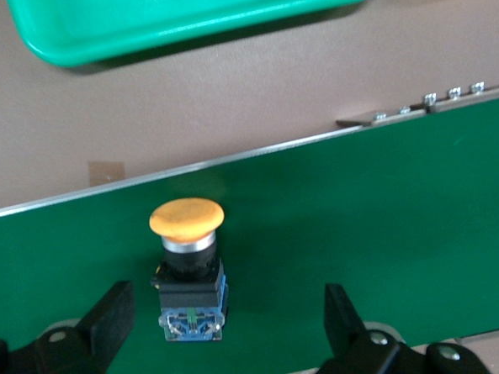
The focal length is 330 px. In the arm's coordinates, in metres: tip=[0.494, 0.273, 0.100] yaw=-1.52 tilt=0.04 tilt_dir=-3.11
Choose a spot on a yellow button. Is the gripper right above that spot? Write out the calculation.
Yellow button: pixel (188, 266)
Going straight down, the gripper lands at: (235, 261)
Offset right in the image ≈ -0.024 m
Offset up in the image ≈ 0.009 m
Image right, in the arm's axes = (cos(yaw), sin(yaw)) = (cos(-1.52), sin(-1.52)) = (0.051, -0.999)
Image up, in the arm's axes = (-sin(yaw), cos(yaw)) = (0.999, 0.051)
Move = offset right × image right + offset up × image up = -0.024 × (0.051, -0.999) + 0.009 × (0.999, 0.051) = (0.008, 0.024) m
New position = tip + move = (0.494, 0.273) + (0.008, 0.024) = (0.502, 0.297) m
Distance to move = √(0.008² + 0.024²) = 0.025 m
Lined up (within 0.02 m)? 0.025 ≥ 0.02, so no
